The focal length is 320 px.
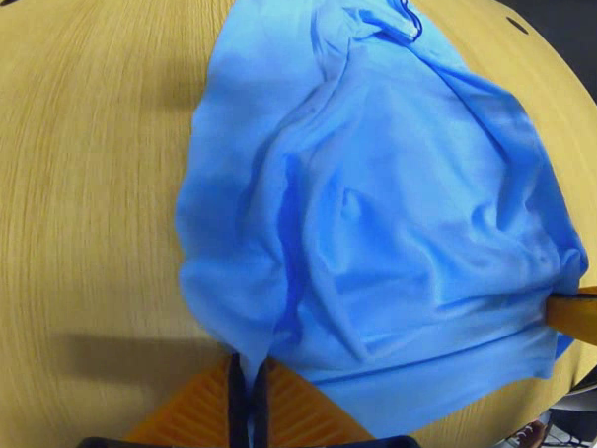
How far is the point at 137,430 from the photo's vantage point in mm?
71

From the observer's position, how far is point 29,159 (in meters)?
0.14

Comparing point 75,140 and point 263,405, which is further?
point 75,140

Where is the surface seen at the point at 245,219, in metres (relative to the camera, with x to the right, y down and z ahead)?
(-0.026, -0.003, 0.155)

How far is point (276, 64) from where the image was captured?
0.19 meters

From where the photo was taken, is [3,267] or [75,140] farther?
[75,140]

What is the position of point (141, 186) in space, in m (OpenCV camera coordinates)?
(-0.083, -0.023, 0.153)

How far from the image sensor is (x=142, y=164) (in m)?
0.16

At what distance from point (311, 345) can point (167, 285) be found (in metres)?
0.08

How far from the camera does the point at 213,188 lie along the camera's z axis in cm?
15.8

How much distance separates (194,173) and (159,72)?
0.09 metres

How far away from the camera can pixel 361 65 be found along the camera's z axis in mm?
206

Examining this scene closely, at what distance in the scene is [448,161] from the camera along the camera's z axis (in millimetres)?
201

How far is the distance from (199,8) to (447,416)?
39.8 centimetres

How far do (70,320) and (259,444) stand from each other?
0.12 m

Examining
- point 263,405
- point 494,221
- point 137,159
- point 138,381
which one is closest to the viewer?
point 263,405

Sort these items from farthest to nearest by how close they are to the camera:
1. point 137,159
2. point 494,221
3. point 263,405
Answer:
point 494,221 → point 137,159 → point 263,405

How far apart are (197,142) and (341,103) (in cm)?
9.4

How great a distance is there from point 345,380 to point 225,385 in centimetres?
7.0

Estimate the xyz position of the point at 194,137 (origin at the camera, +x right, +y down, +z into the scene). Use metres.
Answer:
(-0.057, -0.056, 0.164)

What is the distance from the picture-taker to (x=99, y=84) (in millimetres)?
162

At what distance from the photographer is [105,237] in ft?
0.46

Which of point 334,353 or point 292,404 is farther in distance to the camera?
point 334,353
